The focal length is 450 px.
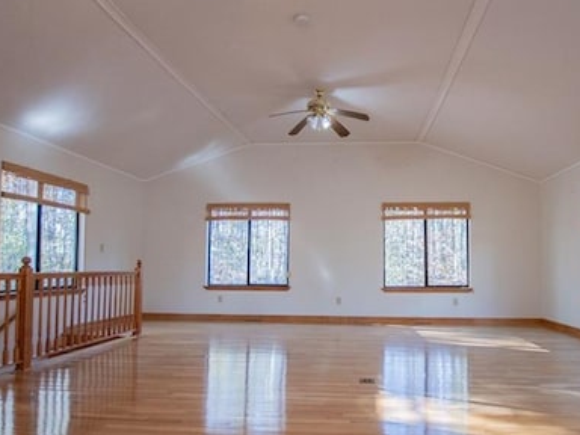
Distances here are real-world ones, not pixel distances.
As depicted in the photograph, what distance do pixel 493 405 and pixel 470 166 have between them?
17.8 feet

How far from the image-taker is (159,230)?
852cm

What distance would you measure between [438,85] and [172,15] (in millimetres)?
2958

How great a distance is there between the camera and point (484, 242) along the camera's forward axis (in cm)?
747

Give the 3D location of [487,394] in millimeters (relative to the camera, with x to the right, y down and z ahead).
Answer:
(1521, 1366, 3264)

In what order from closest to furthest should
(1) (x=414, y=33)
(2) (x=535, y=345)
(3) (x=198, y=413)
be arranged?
(3) (x=198, y=413)
(1) (x=414, y=33)
(2) (x=535, y=345)

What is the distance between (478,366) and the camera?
424 centimetres

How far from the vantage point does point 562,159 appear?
617cm

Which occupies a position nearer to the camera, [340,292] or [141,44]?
[141,44]

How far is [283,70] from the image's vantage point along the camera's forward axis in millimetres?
5068

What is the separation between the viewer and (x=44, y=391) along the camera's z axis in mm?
3620

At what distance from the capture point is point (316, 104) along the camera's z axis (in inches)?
210

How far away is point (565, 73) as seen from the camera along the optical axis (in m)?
4.08

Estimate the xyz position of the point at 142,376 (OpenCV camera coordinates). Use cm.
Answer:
(-128, 142, 403)

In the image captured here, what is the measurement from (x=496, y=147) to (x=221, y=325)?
5.20m

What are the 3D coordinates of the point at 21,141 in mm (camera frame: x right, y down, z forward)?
(-3184, -892, 5815)

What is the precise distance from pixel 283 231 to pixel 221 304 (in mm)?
1703

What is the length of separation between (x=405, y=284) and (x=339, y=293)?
1.17 m

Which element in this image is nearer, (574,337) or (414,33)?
(414,33)

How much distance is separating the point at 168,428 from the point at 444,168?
6.43m

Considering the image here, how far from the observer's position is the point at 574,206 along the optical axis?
20.4ft

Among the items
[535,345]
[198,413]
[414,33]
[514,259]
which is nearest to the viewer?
[198,413]

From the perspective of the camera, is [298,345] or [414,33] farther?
[298,345]
